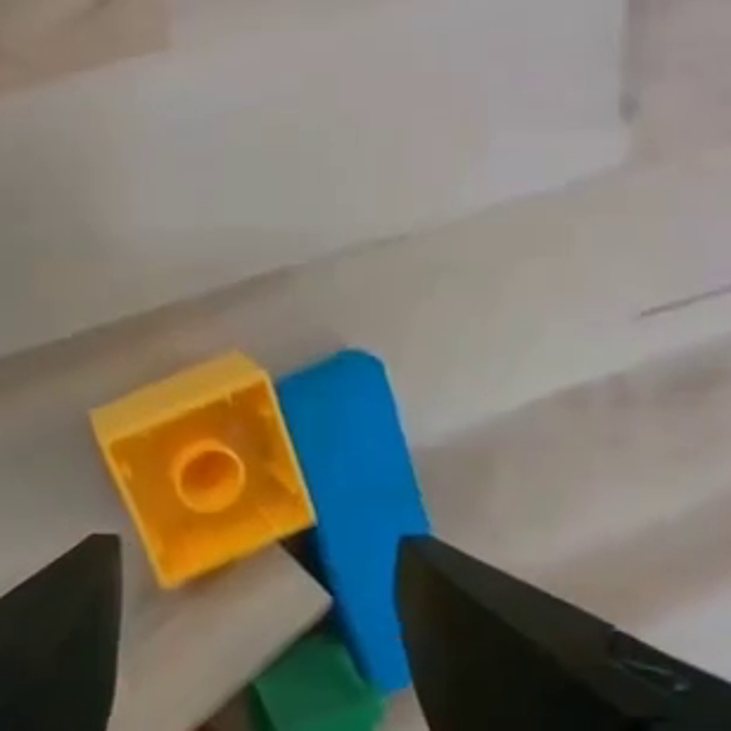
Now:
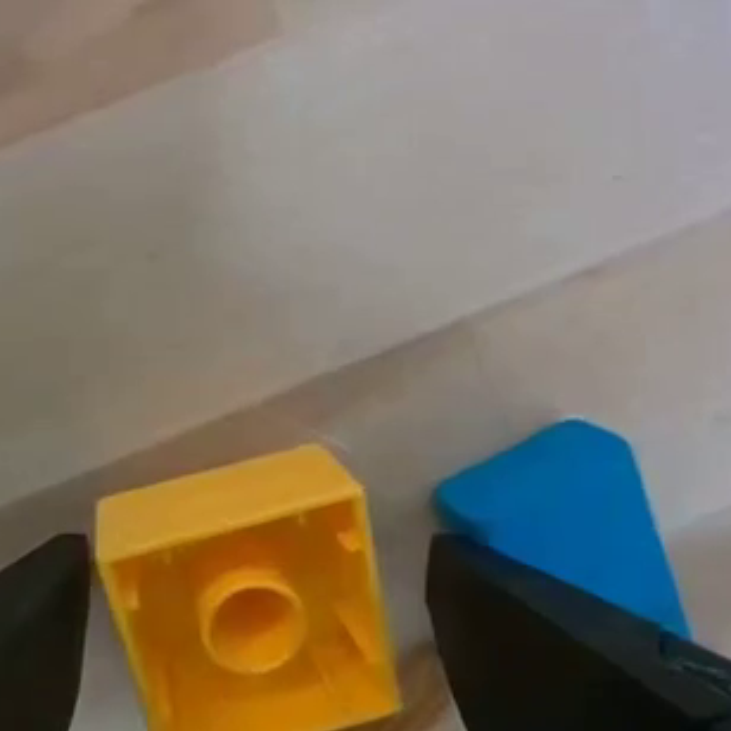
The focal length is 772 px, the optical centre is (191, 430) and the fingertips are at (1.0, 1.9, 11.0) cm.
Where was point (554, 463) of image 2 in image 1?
[341, 383]
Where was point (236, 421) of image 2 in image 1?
[125, 324]
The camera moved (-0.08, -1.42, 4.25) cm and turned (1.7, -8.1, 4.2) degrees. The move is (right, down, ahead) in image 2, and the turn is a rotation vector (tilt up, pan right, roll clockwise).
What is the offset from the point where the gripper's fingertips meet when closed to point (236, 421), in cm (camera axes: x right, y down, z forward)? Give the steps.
Match in image 1: (125, 324)
Lens distortion: small
With the camera's turn undone = (125, 324) rotated by (-1.7, 8.1, -4.2) degrees = (228, 349)
Disparity in y = 349 - 421 = -72 px
Pixels from centre = 349 - 430 = -81 px
Depth = (focal length × move down - pixels from centre × move ahead) / disparity = (772 × (-1.42) - (-81) × 4.25) / (-72) = (-1096.24 - (-344.25)) / (-72) = -751.99 / (-72) = 10.4 cm
Right of the camera = (x - centre x) × depth / focal length = (236 - 191) × 10.4 / 772 = 0.6 cm
Down from the camera = (y - centre y) × depth / focal length = (421 - 430) × 10.4 / 772 = -0.1 cm
From the fingertips = (right, down, depth) - fingertips = (0.6, -0.1, 10.4) - (1.0, 1.9, 11.0) = (-0.4, -2.0, -0.6) cm
Between the fingers? no
